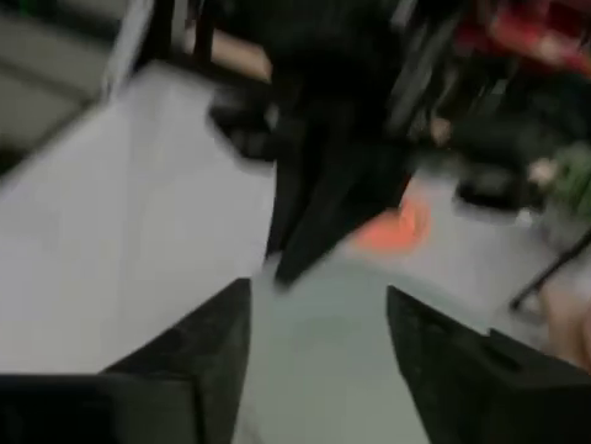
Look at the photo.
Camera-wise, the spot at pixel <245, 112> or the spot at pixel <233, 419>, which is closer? spot at pixel <233, 419>
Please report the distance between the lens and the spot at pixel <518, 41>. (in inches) 96.8
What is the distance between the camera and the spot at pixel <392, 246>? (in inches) 17.6
